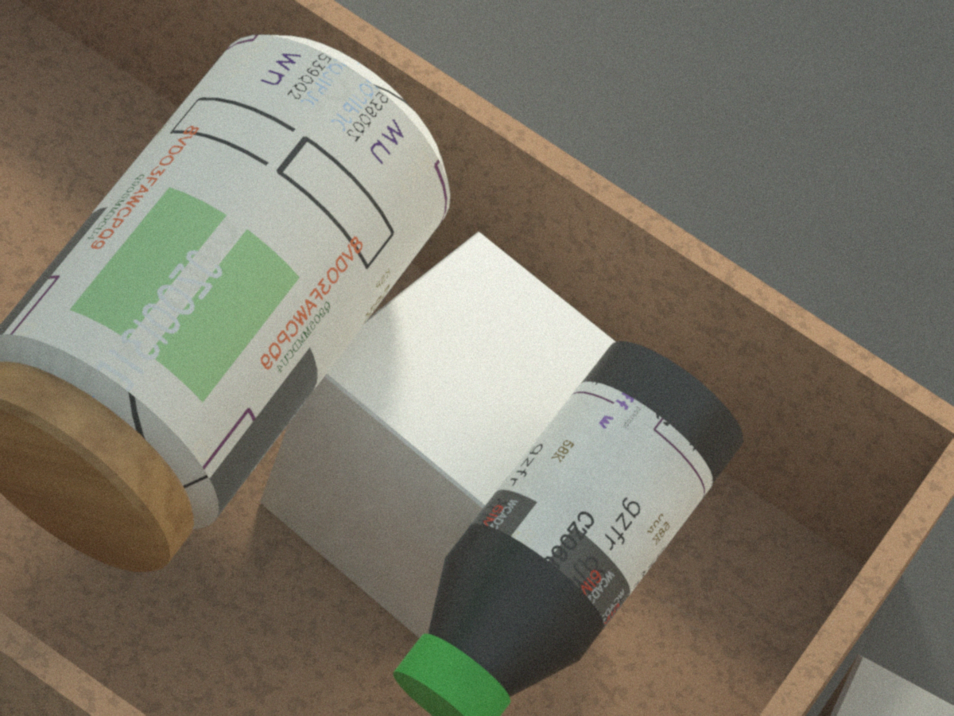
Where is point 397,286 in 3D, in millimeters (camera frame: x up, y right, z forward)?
(23, -26, 987)

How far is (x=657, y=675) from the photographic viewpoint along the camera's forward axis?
3.014 ft

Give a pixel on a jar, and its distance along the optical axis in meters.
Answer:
[210,297], 0.802 meters

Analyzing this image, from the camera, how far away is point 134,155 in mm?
992

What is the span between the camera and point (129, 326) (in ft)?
2.61

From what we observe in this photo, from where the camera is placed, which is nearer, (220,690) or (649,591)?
(220,690)

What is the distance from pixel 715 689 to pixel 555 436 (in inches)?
5.04

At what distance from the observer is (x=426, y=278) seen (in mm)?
899

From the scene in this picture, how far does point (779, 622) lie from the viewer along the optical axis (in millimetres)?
944

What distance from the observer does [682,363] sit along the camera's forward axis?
3.138 feet

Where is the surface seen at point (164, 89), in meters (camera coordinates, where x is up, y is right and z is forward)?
(0.088, -0.103, 1.009)

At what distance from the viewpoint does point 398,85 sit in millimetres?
950

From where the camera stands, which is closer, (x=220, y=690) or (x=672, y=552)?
(x=220, y=690)

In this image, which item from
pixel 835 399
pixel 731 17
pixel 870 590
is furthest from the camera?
pixel 731 17

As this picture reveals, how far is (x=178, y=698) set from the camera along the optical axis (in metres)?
0.87

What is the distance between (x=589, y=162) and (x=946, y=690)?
0.738 feet

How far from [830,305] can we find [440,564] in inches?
8.71

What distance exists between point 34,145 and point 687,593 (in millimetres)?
254
